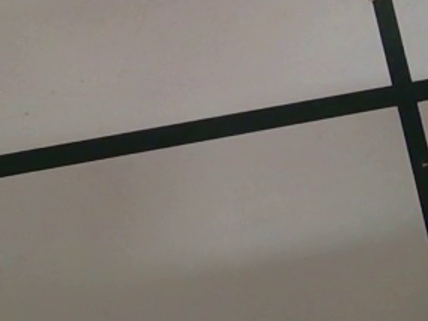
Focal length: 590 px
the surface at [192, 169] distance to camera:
0.107 metres.
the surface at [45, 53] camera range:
0.107 metres.
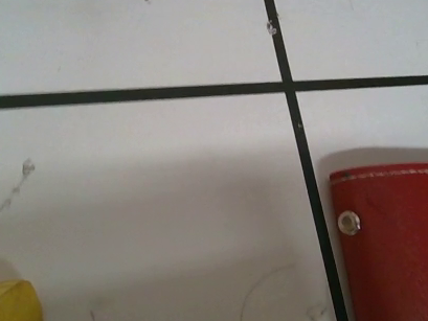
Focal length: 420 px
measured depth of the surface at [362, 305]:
0.118 metres.
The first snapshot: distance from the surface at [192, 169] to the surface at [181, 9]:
0.030 metres.
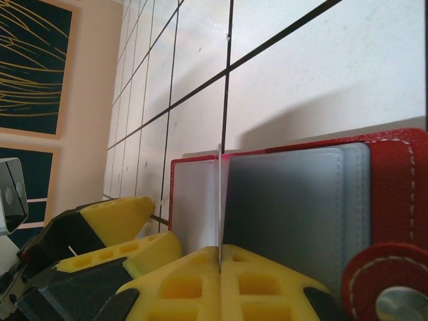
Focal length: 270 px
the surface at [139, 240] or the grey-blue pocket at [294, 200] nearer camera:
The grey-blue pocket at [294, 200].
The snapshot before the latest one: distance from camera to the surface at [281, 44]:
0.138 metres.
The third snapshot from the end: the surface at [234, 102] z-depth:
0.109 metres.
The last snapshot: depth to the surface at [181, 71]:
0.224 metres.
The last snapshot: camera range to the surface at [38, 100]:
0.596 metres.
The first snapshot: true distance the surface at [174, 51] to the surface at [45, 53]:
0.024 metres.
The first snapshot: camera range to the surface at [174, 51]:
0.108 metres.
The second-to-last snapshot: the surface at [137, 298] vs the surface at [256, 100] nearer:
The surface at [137, 298].
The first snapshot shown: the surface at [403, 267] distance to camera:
0.109 metres.
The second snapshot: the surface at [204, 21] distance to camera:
0.131 metres.
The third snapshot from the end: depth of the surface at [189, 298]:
0.106 metres.
